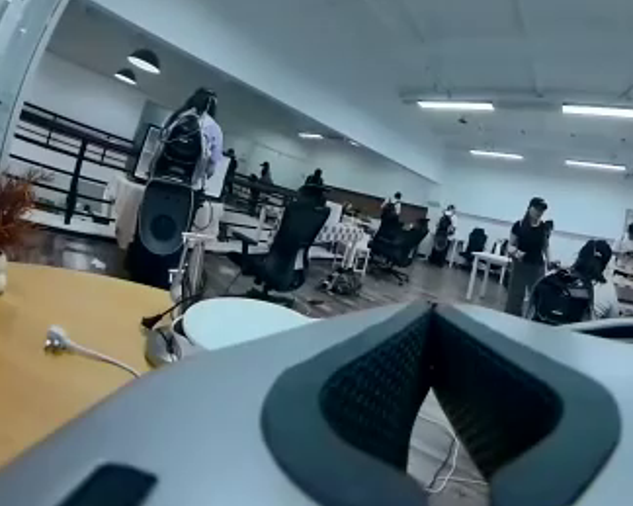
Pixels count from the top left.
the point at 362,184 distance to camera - 534.3 centimetres.
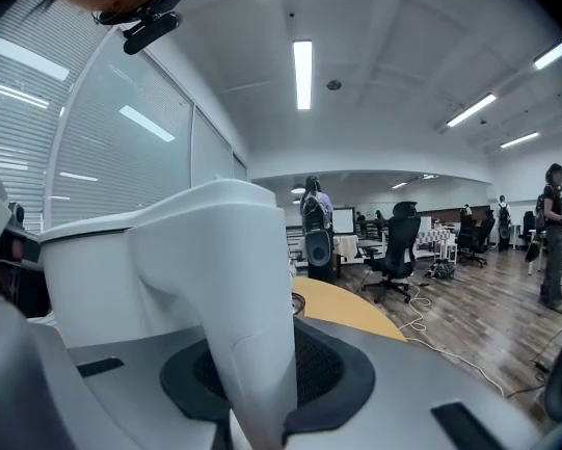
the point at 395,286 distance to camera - 167.0 centimetres.
